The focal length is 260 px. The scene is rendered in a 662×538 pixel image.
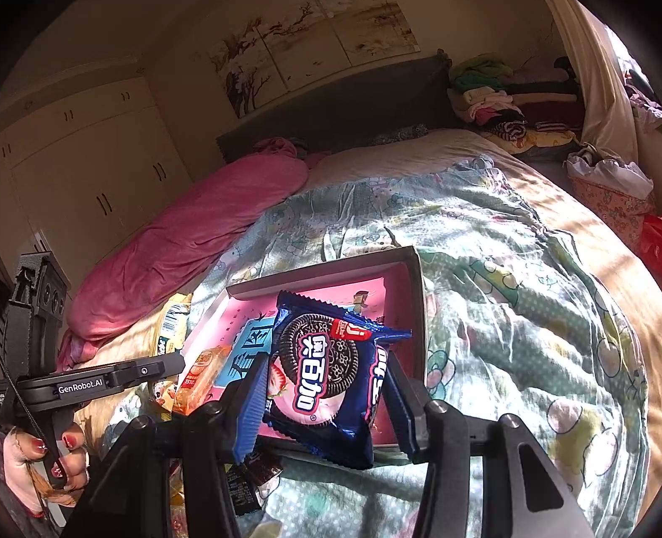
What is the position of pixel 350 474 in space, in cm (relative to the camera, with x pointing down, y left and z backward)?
(14.2, -1.4, -13.7)

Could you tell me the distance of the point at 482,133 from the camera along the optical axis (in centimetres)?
115.1

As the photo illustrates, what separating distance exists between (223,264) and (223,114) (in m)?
2.311

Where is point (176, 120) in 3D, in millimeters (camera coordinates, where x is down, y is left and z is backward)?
(-1758, 1743, -2196)

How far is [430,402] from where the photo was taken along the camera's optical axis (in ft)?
0.244

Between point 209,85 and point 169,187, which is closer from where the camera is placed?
point 209,85

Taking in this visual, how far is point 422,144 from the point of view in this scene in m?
1.120

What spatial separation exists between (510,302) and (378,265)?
0.539 ft

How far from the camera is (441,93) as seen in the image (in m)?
1.435

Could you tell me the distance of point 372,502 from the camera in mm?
114

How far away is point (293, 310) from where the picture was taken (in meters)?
0.124

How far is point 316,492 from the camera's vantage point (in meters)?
0.135

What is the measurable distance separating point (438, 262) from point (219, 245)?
0.665 m

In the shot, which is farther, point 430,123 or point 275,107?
point 275,107

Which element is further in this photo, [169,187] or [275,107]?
[169,187]

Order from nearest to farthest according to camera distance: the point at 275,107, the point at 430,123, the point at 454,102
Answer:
the point at 454,102, the point at 430,123, the point at 275,107

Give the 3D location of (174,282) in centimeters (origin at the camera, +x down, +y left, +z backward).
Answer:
(3.1, 44.4, -63.3)

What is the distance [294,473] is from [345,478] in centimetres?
4.4

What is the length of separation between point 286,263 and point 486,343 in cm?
36.2

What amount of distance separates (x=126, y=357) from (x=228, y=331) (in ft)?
1.054

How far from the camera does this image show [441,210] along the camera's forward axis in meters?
0.422

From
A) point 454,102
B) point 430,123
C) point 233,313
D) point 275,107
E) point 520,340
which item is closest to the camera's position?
point 520,340

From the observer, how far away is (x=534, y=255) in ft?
0.773
